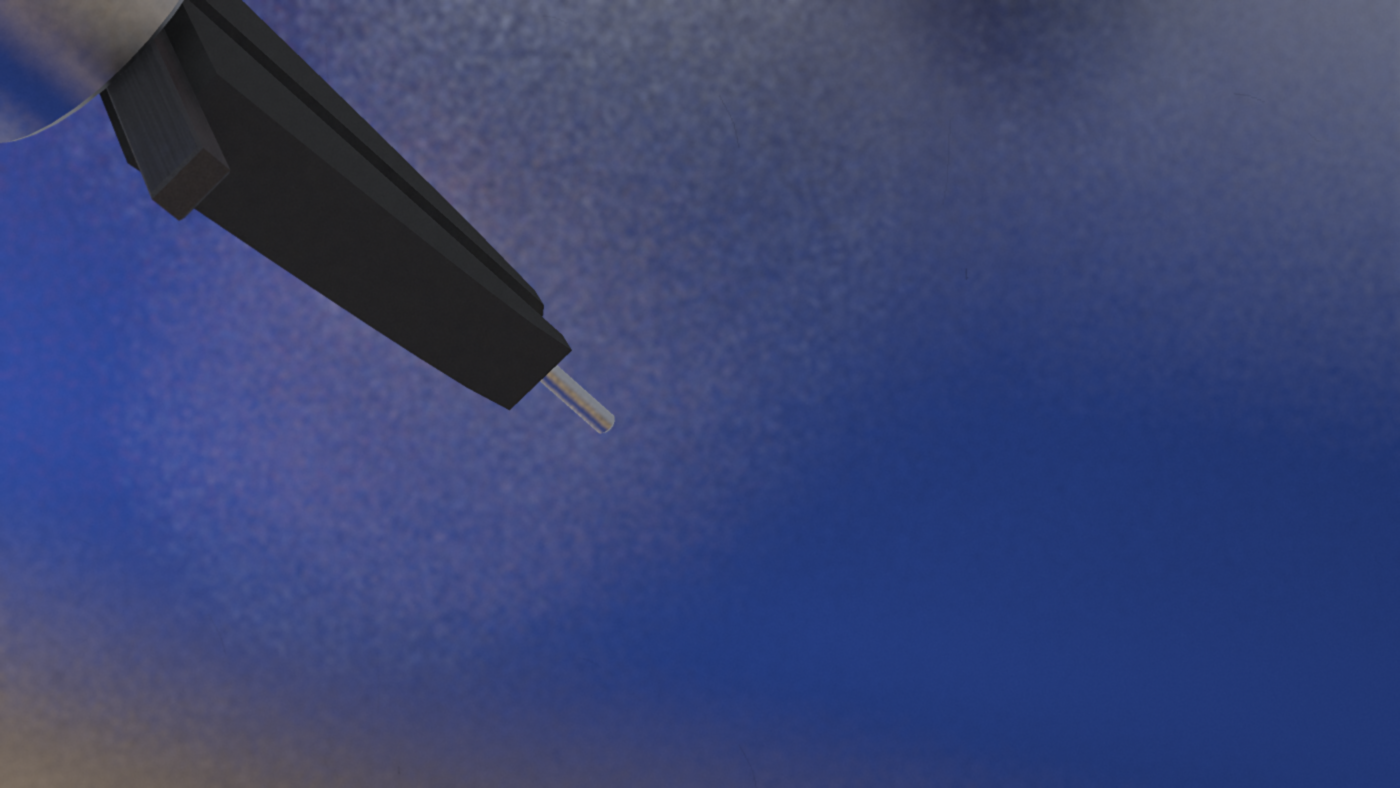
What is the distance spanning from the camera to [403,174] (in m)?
0.460

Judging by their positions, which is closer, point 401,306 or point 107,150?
point 401,306

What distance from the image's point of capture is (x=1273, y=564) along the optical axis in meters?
0.553

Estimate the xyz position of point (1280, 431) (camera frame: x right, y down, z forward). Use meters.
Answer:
(0.113, 0.007, 0.542)

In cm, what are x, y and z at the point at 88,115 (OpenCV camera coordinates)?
(-14.6, -6.7, 66.9)

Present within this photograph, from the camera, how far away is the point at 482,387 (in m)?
0.457

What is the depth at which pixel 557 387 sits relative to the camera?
47.7cm

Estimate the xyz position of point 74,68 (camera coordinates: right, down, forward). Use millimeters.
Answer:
(-88, -46, 391)

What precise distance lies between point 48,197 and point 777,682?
0.716 ft

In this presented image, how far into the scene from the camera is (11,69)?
0.390 metres

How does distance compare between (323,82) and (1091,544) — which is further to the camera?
(1091,544)

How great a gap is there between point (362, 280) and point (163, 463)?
0.286 m

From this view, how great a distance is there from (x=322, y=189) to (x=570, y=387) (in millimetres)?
80

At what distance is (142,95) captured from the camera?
38.6 centimetres

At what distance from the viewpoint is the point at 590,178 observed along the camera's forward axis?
603mm

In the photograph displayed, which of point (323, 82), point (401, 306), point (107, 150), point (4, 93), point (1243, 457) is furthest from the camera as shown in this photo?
point (107, 150)

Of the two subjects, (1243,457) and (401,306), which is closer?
(401,306)

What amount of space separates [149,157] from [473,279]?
75mm

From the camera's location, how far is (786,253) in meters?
0.585

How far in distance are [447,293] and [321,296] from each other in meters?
0.221

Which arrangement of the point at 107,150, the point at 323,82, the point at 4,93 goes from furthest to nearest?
the point at 107,150 → the point at 323,82 → the point at 4,93

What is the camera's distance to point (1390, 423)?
0.530 meters

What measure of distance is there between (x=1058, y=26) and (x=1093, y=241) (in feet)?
0.142
